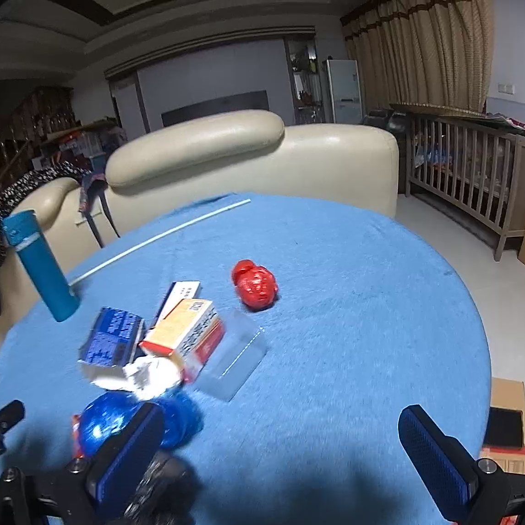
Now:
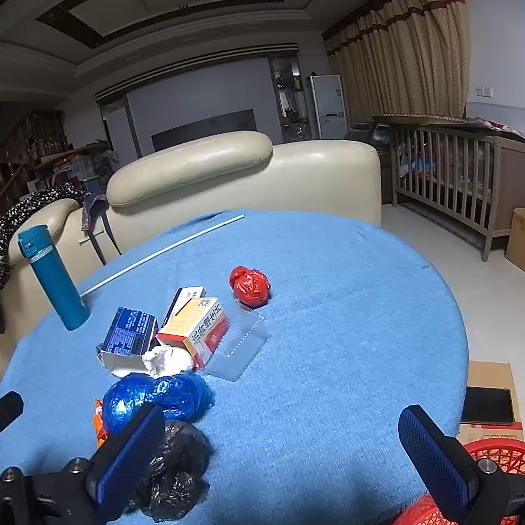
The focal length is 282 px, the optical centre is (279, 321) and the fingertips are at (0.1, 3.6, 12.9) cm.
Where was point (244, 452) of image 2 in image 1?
[235, 489]
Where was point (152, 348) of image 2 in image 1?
[135, 359]
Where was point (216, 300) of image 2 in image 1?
[210, 303]
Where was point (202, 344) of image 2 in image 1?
[192, 356]
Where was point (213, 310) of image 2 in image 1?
[207, 315]
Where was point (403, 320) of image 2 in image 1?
[423, 338]
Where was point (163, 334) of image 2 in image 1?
[148, 342]
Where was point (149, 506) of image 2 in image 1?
out of view
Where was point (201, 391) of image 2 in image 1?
[187, 417]
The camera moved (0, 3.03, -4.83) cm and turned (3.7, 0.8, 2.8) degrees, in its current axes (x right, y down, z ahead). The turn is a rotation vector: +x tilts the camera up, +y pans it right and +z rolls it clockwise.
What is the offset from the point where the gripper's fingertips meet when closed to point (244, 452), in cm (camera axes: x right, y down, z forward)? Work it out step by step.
Match in image 1: (235, 489)
Lens distortion: too large to triangulate
Estimated depth ≈ 23.4 cm
Right of the camera ≈ -3.1 cm
Down from the camera ≈ 11.8 cm
From the fingertips = (right, down, depth) - fingertips = (-3.1, 11.8, 23.4) - (0.1, 3.6, 12.9) = (-3.2, 8.2, 10.5) cm
Would the fingertips close on that exact spot? no
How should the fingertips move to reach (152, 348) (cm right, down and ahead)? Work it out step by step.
Match in image 1: (135, 359)
Lens distortion: large, but it mostly cancels out here
Without the rotation = (135, 359) rotated by (-3.7, -0.8, -2.8) degrees = (131, 385)
Shift in y = 385 - 348 = 37 px
Pixels from centre = 385 - 321 = 64 px
Depth = (focal length · move down - pixels from centre · move ahead) / shift = (282 · 3.03 - 64 · (-4.83)) / 37 = (854.46 - (-309.12)) / 37 = 1163.58 / 37 = 31.4 cm
Right of the camera ≈ -15.3 cm
Down from the camera ≈ 3.2 cm
From the fingertips = (right, down, depth) - fingertips = (-15.3, 3.2, 31.4) - (0.1, 3.6, 12.9) = (-15.4, -0.4, 18.5) cm
Would the fingertips close on that exact spot? no
